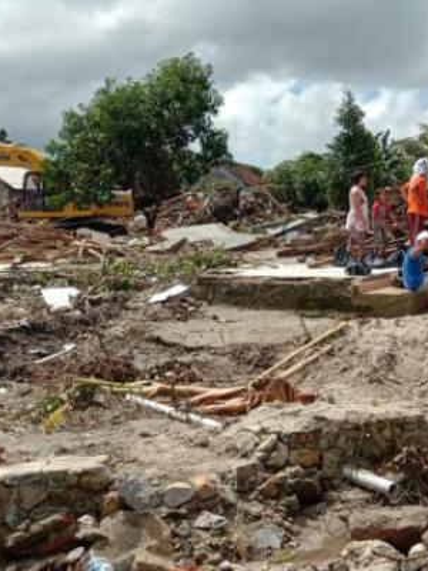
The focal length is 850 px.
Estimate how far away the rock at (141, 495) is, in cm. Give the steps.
Edge pixels: (115, 485), (160, 505)
Real span ≈ 26.6 cm
Span in the image = √((160 - 115)² + (505 - 485)²) = 49 px
Depth = focal length × real span / span in the image = 850 × 26.6 / 49 = 461.4 cm
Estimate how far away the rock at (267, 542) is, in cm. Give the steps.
Edge pixels: (250, 538), (284, 538)
Real span ≈ 18.2 cm
Span in the image = 284 - 250 = 34 px
Depth = focal length × real span / span in the image = 850 × 18.2 / 34 = 455.0 cm
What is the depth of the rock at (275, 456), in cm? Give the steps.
Edge pixels: (285, 445), (269, 468)
Real span ≈ 16.9 cm
Span in the image = √((285 - 269)² + (468 - 445)²) = 28 px
Depth = focal length × real span / span in the image = 850 × 16.9 / 28 = 513.0 cm
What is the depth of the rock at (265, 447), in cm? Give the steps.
Edge pixels: (276, 435), (258, 459)
Real span ≈ 17.9 cm
Span in the image = √((276 - 258)² + (459 - 435)²) = 30 px
Depth = focal length × real span / span in the image = 850 × 17.9 / 30 = 507.2 cm
